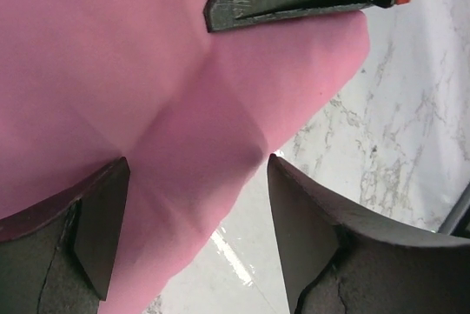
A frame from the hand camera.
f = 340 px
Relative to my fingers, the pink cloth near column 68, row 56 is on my left.
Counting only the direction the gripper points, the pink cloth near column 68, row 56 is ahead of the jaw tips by 2.4cm.
